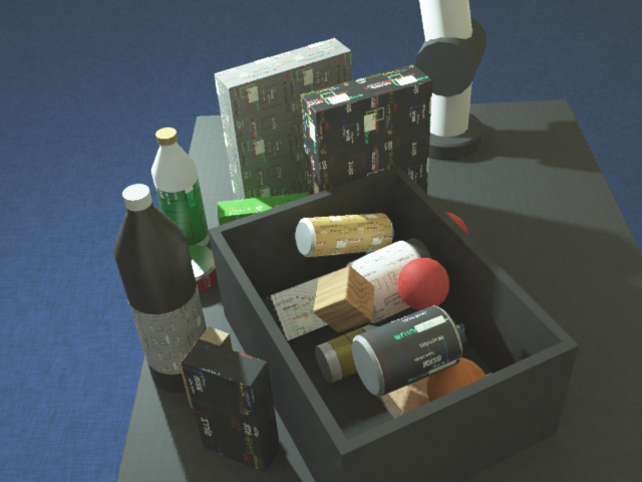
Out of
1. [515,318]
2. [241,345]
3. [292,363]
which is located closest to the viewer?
[292,363]

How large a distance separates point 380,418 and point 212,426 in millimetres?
220

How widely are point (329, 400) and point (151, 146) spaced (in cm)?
205.8

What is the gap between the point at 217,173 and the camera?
142.2 cm

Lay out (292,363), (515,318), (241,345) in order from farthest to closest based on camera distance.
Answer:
1. (241,345)
2. (515,318)
3. (292,363)

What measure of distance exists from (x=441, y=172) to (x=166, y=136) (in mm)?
521

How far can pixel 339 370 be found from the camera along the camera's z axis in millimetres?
1002

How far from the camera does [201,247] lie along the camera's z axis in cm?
121.0

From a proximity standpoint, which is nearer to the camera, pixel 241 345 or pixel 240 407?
pixel 240 407

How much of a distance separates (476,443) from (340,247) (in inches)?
12.42

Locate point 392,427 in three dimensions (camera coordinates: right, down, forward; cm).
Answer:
(7.4, 19.1, 77.5)

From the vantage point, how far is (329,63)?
116.6cm

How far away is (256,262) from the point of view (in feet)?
3.571

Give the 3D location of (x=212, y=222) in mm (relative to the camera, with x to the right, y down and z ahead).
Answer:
(-188, -32, 1312)

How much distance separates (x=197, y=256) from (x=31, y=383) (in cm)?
108.2

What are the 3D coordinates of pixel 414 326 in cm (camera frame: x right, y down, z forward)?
(10.7, 9.8, 85.7)

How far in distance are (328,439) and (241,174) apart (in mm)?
541

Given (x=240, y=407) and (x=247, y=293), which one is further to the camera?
(x=247, y=293)

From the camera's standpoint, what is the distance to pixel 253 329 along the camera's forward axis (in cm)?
96.7

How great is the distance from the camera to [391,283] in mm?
980

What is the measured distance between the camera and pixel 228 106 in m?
1.137

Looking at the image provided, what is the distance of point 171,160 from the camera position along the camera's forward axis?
3.773 ft

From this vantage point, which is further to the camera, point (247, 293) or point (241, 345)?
point (241, 345)
